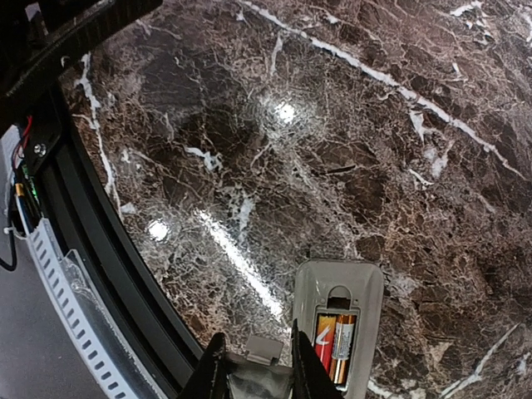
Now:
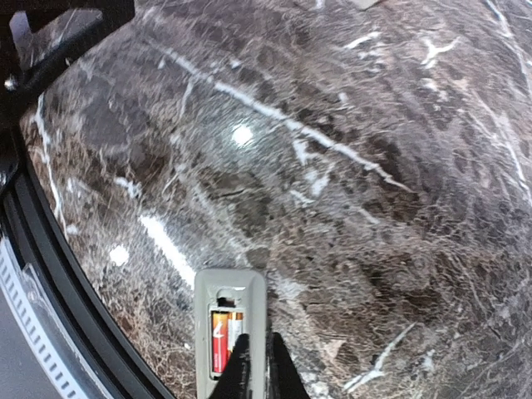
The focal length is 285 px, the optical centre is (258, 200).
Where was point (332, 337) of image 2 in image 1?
[440, 340]
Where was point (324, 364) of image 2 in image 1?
[427, 369]
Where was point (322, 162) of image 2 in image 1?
[441, 139]
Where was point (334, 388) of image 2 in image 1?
[432, 395]
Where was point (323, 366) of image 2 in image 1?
[426, 372]
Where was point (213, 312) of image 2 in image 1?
[319, 315]
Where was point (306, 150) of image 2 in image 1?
[424, 124]
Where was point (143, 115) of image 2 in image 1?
[222, 73]
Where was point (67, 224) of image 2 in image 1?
[122, 202]
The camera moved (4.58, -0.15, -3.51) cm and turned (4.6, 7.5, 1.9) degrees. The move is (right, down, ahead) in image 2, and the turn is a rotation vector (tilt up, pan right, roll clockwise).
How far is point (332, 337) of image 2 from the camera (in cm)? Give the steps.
Same point in image 1: (440, 340)
Lens distortion: too large to triangulate
Estimated depth ≈ 17.9 cm
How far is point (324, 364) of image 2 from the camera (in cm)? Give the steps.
Same point in image 1: (427, 369)
Lens distortion: too large to triangulate
Estimated depth ≈ 17.7 cm
